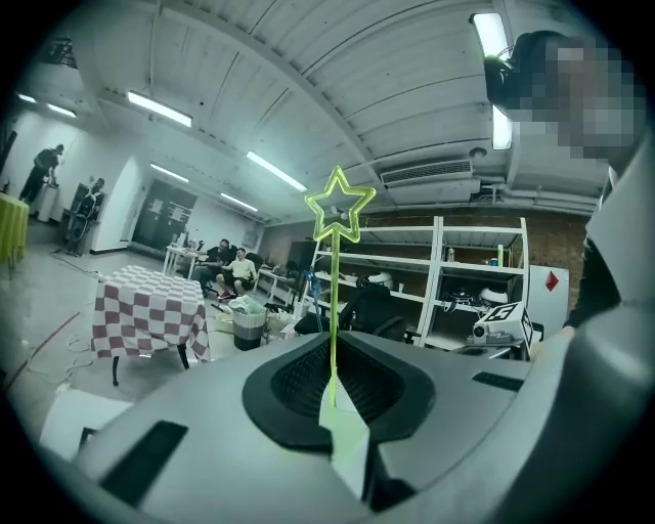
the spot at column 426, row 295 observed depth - 155.4 cm
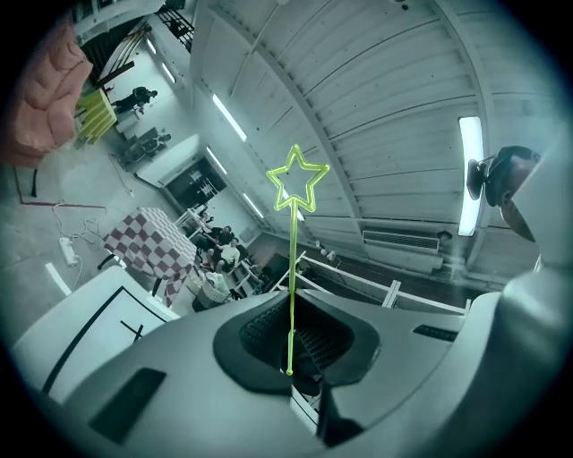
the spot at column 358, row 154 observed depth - 166.8 cm
